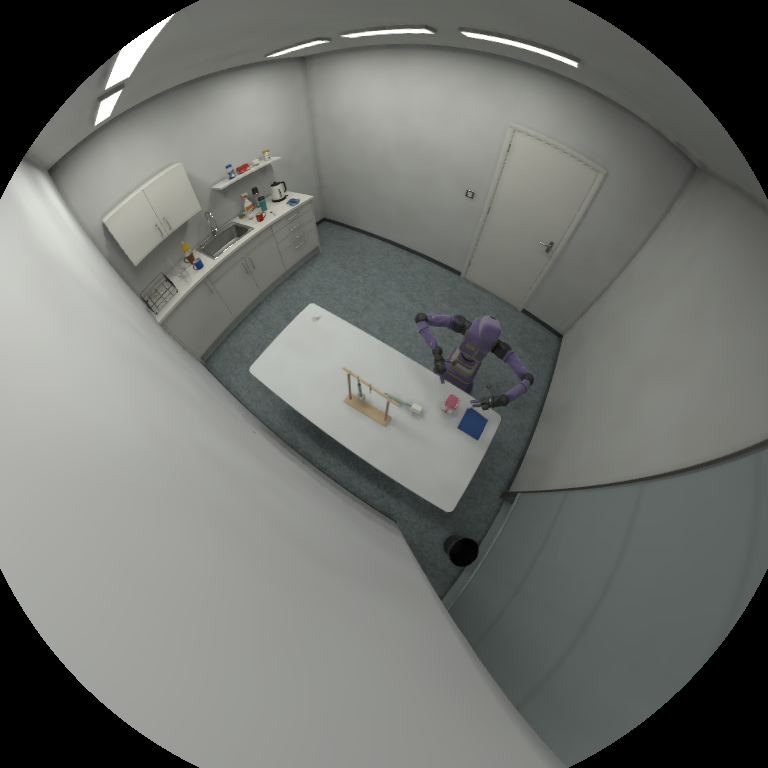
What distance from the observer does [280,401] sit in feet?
7.582

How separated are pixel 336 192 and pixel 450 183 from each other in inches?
67.31

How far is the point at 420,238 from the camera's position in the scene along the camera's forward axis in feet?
9.457

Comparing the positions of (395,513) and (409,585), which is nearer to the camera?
(409,585)

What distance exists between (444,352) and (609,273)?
199.4 cm

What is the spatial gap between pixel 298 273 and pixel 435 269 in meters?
1.771

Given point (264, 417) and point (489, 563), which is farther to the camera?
point (264, 417)

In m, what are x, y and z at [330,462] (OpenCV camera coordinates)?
(-0.462, 0.677, 2.114)

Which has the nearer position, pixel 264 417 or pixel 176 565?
pixel 176 565

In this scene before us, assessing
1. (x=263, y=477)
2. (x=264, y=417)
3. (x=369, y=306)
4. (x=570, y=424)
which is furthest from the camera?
(x=369, y=306)

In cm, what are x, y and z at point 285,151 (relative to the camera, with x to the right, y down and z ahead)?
(-118.6, -280.0, 202.5)

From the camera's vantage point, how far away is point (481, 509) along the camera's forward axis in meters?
1.975

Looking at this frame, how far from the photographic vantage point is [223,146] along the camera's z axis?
4.590 ft

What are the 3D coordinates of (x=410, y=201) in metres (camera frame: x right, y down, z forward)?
(0.311, -2.141, 2.476)

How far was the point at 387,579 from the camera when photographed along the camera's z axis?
448mm

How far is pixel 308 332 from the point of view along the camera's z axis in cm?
173.4

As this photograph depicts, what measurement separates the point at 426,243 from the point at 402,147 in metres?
1.281

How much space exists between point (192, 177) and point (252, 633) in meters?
3.074

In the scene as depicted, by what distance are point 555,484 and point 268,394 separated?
8.341ft

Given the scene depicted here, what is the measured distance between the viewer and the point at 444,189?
2121 millimetres

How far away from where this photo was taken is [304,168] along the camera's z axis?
8.017ft

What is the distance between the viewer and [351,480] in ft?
6.762

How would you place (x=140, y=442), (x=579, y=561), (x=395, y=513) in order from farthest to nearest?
(x=395, y=513), (x=579, y=561), (x=140, y=442)
